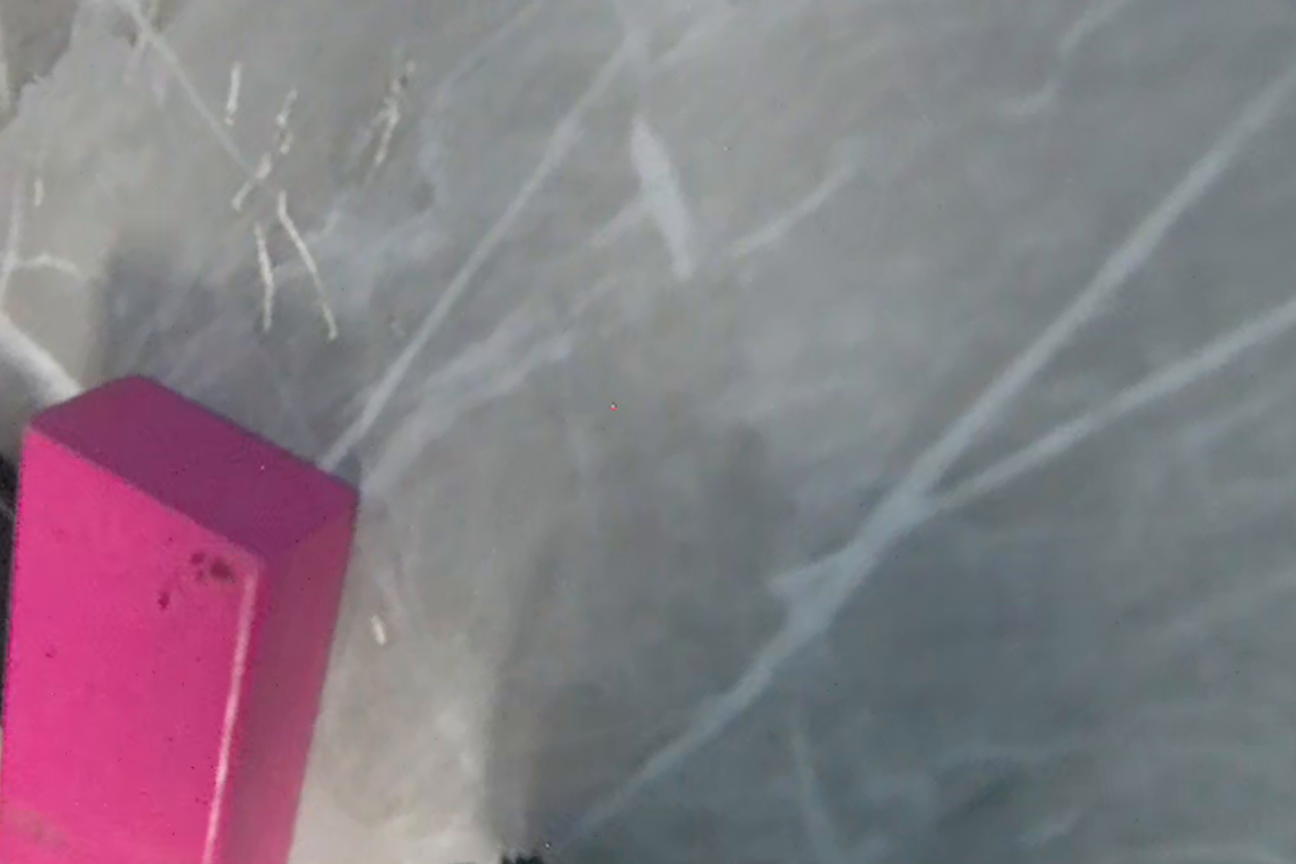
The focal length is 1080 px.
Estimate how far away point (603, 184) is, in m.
0.084
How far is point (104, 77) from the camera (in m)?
0.104
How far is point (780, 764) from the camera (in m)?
0.088
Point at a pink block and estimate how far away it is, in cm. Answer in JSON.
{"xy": [176, 540], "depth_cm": 9.5}
